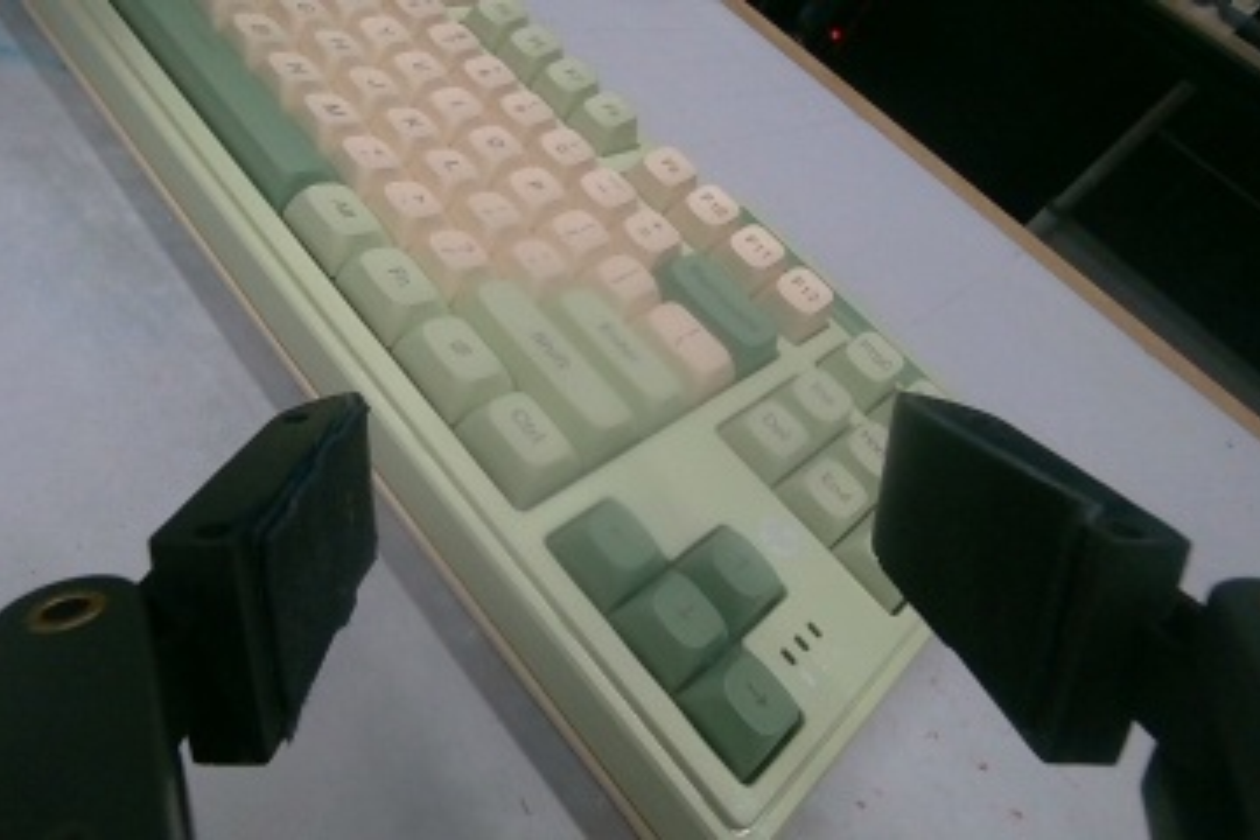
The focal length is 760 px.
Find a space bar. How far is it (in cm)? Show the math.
Location: (236, 103)
Opposite edges: (198, 111), (247, 71)
Apparent span = √((247 − 198)² + (111 − 71)²) = 63 px
Real span ≈ 1.7 cm
Depth = focal length × real span ÷ apparent span = 760 × 1.7 ÷ 63 = 20.5 cm
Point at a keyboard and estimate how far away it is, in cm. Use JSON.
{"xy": [498, 267], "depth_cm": 18.7}
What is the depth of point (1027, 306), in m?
0.364
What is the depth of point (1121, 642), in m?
0.068
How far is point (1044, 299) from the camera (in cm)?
37.9
